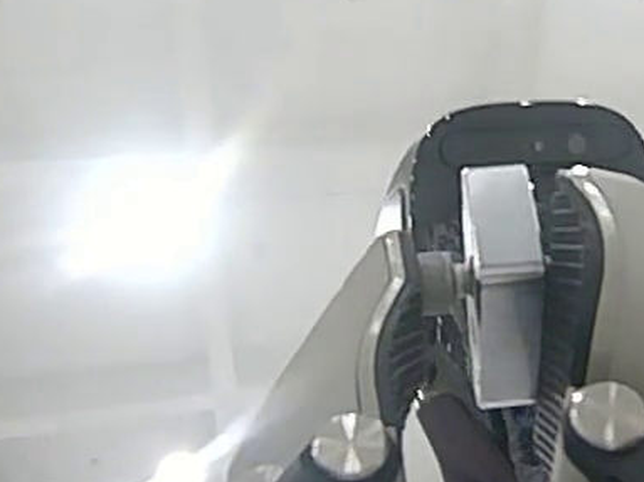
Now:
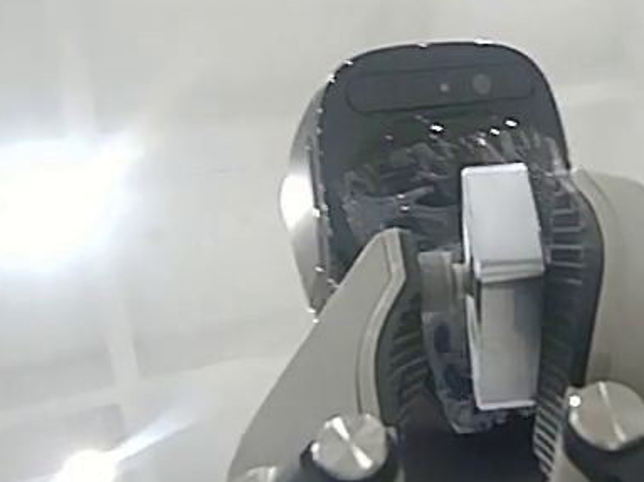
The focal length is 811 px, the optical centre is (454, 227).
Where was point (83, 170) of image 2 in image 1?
[192, 185]
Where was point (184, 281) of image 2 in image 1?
[279, 298]
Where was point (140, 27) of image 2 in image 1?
[255, 52]
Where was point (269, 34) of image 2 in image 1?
[378, 63]
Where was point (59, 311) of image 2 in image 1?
[161, 318]
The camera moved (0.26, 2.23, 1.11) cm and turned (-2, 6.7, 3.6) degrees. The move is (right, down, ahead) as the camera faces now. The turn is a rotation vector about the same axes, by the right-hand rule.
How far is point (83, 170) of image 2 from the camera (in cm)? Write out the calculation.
In image 1: (192, 185)
Lens distortion: too large to triangulate
Estimated depth: about 380.7 cm
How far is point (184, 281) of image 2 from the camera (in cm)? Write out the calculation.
In image 1: (279, 298)
Lens distortion: small
Corrected for the turn = (279, 298) rotated by (2, -6.7, -3.6) degrees = (182, 286)
Parallax in y = 286 - 281 = 5 px, too small to triangulate
Estimated depth: about 414.3 cm
